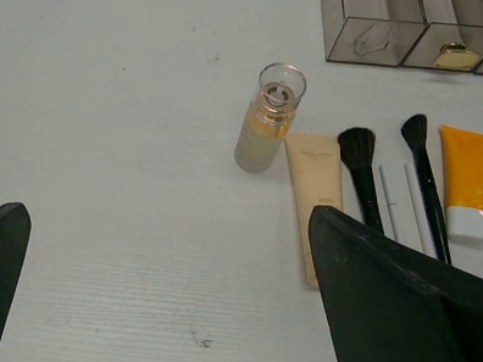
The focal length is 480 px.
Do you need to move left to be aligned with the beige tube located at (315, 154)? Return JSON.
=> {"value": false}
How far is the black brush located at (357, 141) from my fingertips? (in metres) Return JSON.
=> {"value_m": 0.334}
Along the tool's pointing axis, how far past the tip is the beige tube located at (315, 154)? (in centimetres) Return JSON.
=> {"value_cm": 19.6}
